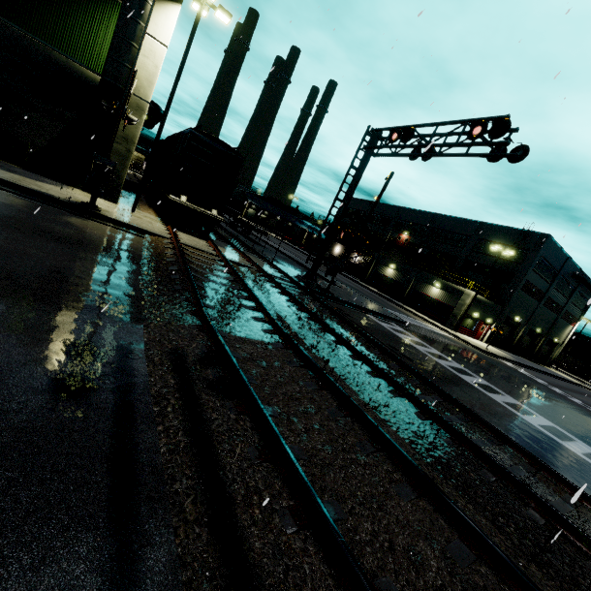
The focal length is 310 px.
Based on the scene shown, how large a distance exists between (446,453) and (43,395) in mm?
6242

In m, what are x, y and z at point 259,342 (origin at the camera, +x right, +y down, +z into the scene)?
(-0.82, 1.07, 7.00)

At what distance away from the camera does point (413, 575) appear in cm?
293

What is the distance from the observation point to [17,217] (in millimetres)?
8209

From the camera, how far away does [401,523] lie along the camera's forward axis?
352 cm

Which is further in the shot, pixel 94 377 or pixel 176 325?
pixel 176 325

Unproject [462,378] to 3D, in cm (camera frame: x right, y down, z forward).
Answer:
(746, 372, 1371)

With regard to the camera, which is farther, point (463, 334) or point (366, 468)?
point (463, 334)

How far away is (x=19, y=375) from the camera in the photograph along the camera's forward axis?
3410 mm

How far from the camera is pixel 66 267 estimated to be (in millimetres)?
6567

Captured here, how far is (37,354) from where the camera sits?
3.83 m

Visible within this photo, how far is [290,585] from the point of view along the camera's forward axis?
2.38 metres

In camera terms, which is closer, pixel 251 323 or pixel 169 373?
pixel 169 373

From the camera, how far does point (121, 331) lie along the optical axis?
5.14m

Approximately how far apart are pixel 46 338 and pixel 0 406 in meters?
1.40

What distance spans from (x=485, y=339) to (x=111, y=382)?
44.4m

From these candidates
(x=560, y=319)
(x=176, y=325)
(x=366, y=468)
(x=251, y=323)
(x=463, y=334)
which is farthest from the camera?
(x=560, y=319)

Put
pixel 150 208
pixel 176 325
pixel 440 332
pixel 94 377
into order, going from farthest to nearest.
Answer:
pixel 440 332
pixel 150 208
pixel 176 325
pixel 94 377

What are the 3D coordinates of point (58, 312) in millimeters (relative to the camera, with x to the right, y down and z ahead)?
(-3702, 273, 4880)

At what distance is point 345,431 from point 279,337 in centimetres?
337

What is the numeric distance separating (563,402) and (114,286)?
27.2 metres

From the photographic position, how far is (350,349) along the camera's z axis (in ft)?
30.0

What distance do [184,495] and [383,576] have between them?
1960 mm
